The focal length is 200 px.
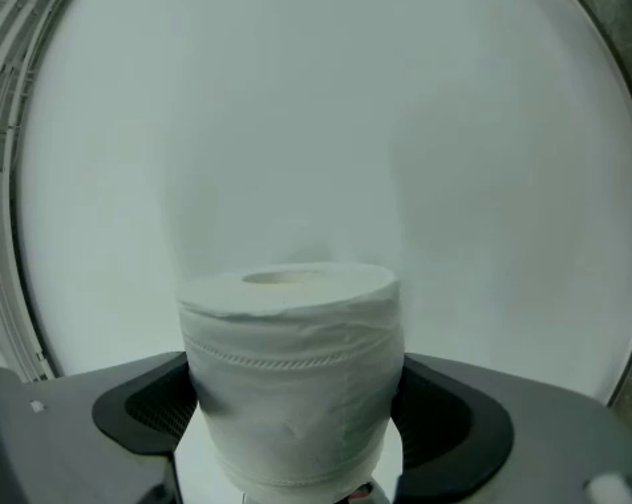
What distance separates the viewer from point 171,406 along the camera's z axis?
0.06m

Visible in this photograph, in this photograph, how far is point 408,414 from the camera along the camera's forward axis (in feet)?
0.25

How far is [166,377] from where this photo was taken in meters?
0.06

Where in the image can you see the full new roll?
[295, 366]

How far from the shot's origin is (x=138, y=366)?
0.06 m

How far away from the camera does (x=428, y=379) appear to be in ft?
0.22

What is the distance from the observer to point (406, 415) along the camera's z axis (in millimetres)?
78

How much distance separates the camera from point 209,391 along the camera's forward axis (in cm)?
7.2
